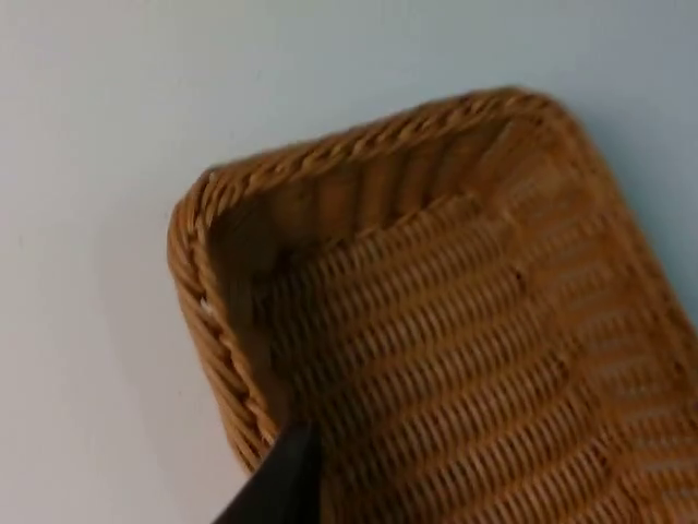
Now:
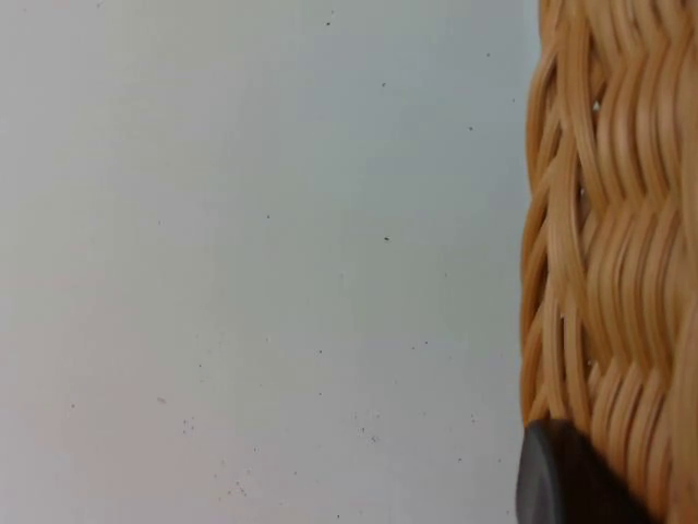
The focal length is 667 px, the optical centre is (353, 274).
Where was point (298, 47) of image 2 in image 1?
[161, 239]
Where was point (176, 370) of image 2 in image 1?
out of view
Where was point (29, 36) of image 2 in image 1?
out of view
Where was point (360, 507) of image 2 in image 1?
out of view
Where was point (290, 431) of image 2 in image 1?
out of view
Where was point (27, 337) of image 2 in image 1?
out of view
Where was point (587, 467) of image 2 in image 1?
on the gripper
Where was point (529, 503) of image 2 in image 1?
on the gripper
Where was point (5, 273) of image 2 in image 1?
out of view
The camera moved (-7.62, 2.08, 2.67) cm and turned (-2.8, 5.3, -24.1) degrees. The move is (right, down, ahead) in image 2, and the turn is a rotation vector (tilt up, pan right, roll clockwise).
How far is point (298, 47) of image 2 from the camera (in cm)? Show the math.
Match in image 1: (161, 239)
Lens distortion: small
Corrected for the turn = (161, 239) rotated by (2.8, -5.3, 24.1) degrees = (132, 114)
Disparity in x = 132 - 298 = -166 px
Pixels from centre = 132 - 353 = -221 px
Depth = (focal length * move right - pixels from centre * move ahead) / disparity = (667 * (-7.62) - (-221) * 2.67) / (-166) = (-5082.54 - (-590.07)) / (-166) = -4492.47 / (-166) = 27.1 cm
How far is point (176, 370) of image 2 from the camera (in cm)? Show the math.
Match in image 1: out of view, so can't triangulate
Depth ~ 24.4 cm
